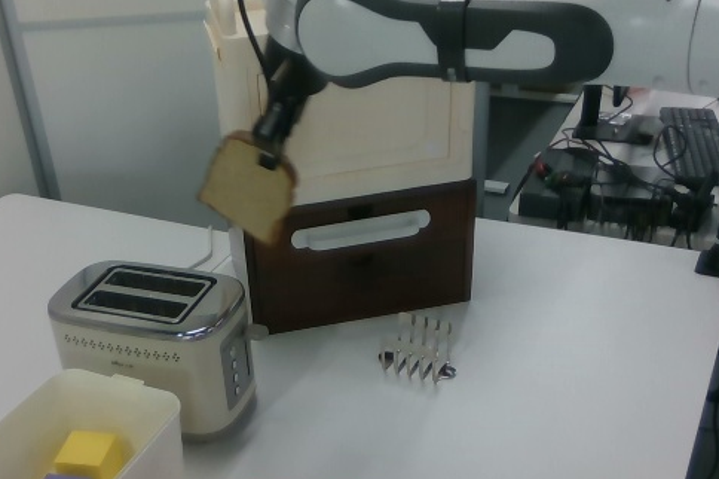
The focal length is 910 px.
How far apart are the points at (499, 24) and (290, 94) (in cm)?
30.3
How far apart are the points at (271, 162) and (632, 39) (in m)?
0.465
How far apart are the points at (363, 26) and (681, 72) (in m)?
0.234
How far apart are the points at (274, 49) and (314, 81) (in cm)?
5.1
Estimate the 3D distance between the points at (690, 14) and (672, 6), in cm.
1.3
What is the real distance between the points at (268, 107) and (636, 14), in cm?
40.3
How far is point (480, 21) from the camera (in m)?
0.666
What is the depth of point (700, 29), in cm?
61.2
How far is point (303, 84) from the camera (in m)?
0.914
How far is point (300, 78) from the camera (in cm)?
90.9
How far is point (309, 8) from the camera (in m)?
0.729
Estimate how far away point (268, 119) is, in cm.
94.2
